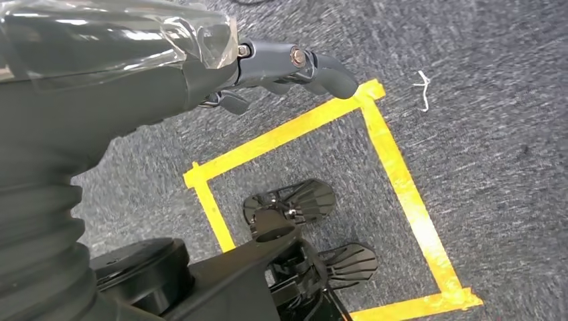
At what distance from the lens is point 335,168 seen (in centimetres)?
60.4

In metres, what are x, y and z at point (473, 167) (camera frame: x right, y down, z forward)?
(0.350, 0.008, 0.533)

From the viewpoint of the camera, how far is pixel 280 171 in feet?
2.092

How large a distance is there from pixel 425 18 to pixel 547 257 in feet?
1.604

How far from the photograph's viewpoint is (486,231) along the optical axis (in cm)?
54.1

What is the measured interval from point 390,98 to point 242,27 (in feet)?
1.127

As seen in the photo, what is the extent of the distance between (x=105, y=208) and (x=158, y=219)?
0.174 metres

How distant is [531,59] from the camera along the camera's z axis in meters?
0.488

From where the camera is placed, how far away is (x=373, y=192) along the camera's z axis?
1.932ft

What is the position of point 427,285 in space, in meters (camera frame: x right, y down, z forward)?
(0.290, 0.249, 0.583)

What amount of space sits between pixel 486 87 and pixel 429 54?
11.7 centimetres

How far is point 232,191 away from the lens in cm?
67.6

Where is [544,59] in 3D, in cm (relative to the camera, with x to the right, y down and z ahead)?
(43.9, -17.5, 48.3)

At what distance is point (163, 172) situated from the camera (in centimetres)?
72.2

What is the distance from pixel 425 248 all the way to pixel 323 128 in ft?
1.040

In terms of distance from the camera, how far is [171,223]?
0.735m

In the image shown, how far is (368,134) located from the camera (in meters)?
0.577

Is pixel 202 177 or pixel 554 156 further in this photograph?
pixel 202 177

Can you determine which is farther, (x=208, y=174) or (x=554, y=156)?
(x=208, y=174)

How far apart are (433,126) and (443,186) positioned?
0.116 m
